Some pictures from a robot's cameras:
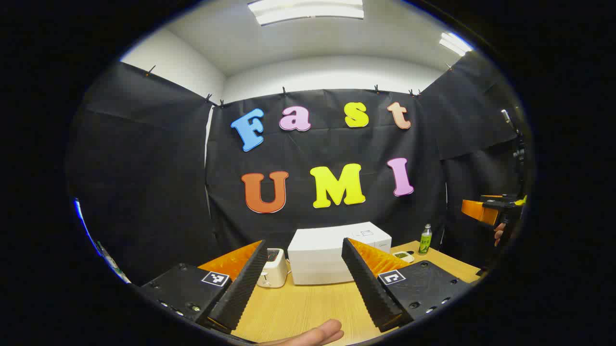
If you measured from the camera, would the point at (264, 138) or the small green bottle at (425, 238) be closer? The small green bottle at (425, 238).
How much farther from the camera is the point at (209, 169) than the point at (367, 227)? 25 cm.
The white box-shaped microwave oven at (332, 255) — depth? 47 cm.
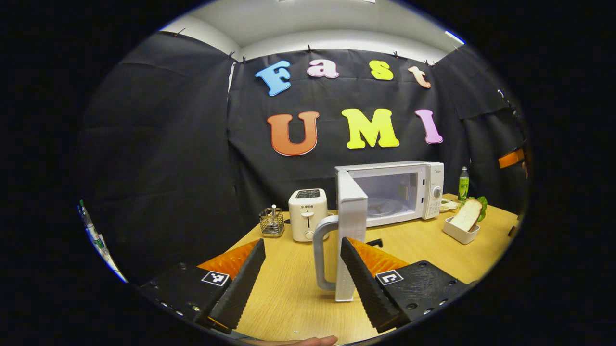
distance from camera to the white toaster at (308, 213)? 42 cm.
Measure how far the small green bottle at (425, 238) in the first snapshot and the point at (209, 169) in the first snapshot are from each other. 137 cm.
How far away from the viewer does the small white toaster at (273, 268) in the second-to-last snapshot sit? 47 cm.
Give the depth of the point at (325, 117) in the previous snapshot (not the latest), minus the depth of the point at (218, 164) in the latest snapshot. 25 cm.
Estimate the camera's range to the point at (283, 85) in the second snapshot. 83 cm.
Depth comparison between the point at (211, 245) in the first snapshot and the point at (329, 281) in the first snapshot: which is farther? The point at (211, 245) in the first snapshot.
